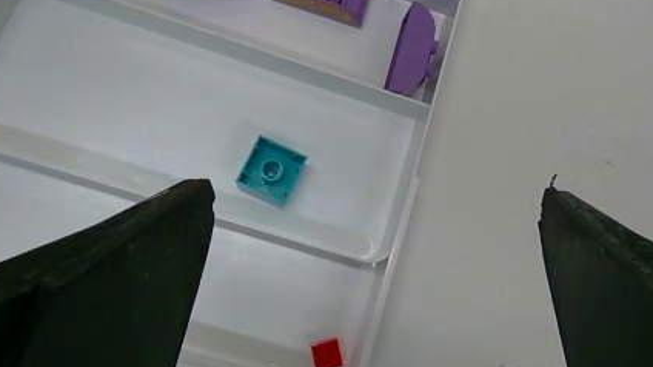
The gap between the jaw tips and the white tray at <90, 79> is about 0.285 metres.
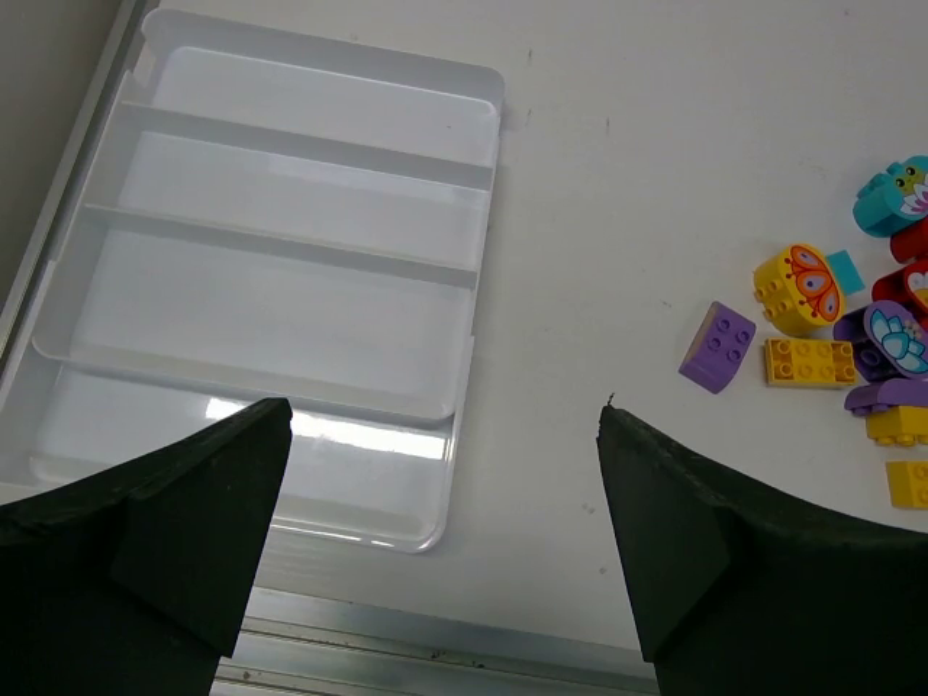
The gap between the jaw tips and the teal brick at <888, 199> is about 0.448 metres.
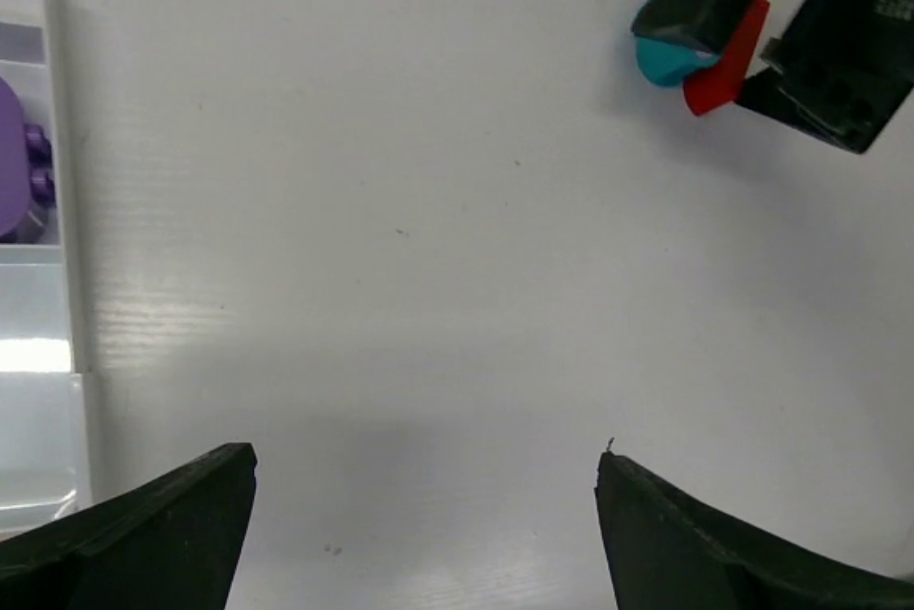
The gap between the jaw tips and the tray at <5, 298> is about 0.205 metres.
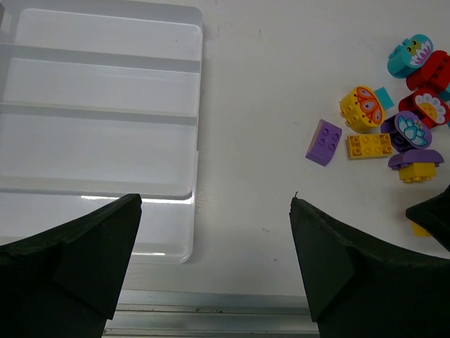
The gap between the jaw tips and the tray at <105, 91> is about 0.305 metres.
